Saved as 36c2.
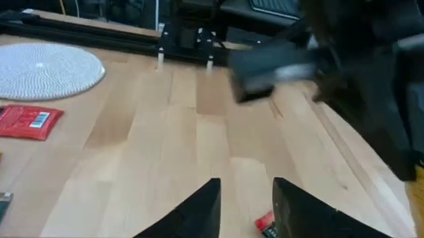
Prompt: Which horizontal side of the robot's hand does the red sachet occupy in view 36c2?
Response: left

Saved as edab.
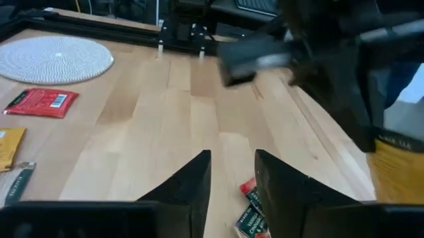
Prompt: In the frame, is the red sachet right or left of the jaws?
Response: left

